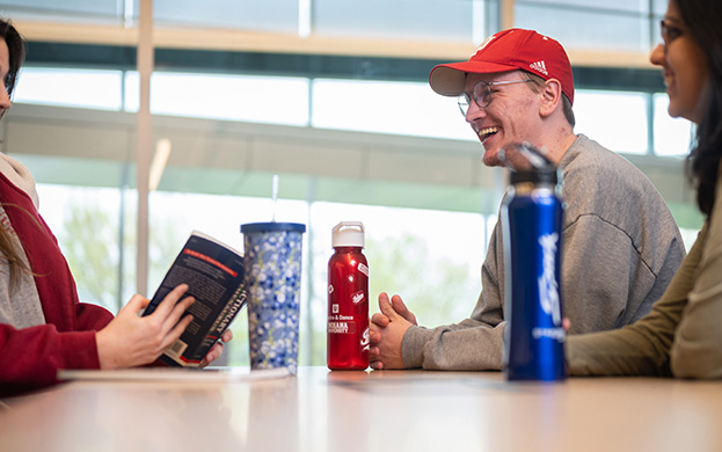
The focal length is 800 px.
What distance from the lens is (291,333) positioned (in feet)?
4.07

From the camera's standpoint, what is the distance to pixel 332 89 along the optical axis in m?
4.38

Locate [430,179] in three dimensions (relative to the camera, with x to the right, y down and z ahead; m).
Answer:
(0.38, -0.26, 4.38)

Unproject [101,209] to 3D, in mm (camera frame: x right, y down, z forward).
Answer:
(-1304, -85, 4112)

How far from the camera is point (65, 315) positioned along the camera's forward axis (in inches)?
70.4

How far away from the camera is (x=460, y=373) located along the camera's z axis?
53.4 inches

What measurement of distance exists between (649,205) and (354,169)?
2.80 meters

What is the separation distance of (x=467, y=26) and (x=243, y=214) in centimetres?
168

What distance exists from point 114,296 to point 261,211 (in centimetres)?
85

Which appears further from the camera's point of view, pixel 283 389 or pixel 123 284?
pixel 123 284

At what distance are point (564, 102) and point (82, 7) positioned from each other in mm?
3101

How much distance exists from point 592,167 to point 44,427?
3.92ft

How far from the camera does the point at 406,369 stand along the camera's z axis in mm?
1605

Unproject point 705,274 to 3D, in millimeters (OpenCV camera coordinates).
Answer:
(424, 59, 973)

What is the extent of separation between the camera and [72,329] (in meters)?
1.80

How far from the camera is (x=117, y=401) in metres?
0.86

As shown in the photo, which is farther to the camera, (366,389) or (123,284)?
(123,284)

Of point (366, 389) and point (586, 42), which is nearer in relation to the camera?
point (366, 389)

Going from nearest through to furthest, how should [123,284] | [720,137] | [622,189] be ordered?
[720,137] < [622,189] < [123,284]

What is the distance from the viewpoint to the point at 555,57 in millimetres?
2002

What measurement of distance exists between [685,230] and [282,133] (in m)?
2.34

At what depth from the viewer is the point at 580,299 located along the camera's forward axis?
1530 millimetres

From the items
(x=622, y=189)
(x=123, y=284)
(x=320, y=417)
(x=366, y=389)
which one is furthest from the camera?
(x=123, y=284)
